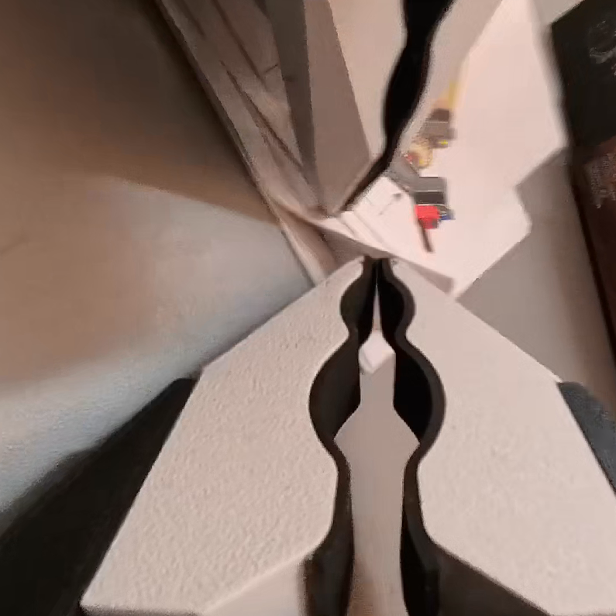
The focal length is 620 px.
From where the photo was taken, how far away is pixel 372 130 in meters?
0.135

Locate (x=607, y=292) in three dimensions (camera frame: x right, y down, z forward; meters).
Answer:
(0.122, -0.006, 0.239)

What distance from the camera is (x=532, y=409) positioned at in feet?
0.283

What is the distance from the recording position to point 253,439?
85 mm

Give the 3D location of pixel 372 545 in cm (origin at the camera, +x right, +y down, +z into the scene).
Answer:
(1.6, 5.6, 14.6)

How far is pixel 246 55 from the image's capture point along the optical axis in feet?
0.524

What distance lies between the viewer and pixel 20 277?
11.9 centimetres

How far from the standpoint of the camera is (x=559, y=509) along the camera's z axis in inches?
2.80

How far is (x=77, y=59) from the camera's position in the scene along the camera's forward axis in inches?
5.41

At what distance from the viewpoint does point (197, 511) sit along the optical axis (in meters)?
0.076

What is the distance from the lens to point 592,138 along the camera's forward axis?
0.811ft
